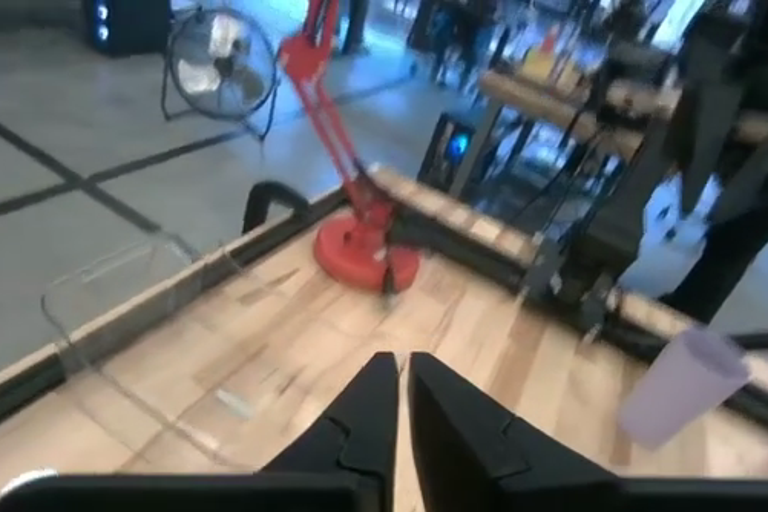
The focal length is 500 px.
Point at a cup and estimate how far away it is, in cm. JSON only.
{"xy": [698, 373], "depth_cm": 49.4}
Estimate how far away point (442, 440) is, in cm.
8.1
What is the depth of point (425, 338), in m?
0.609
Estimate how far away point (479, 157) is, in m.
2.049
